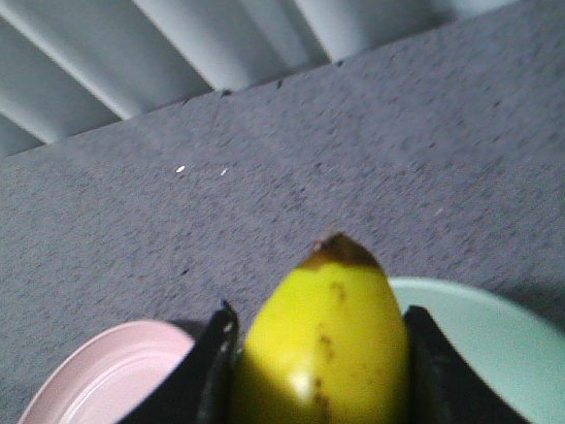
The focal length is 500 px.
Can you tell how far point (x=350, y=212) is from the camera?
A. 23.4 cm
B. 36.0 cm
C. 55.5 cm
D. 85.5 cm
B. 36.0 cm
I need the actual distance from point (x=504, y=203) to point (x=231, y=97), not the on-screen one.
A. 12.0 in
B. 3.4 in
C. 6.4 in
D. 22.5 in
A. 12.0 in
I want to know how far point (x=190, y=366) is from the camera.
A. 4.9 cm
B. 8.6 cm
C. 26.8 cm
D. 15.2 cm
B. 8.6 cm
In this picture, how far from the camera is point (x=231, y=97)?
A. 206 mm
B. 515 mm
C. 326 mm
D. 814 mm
B. 515 mm
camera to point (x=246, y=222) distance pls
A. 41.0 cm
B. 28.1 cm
A. 41.0 cm
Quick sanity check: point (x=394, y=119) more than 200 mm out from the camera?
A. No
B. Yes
B. Yes
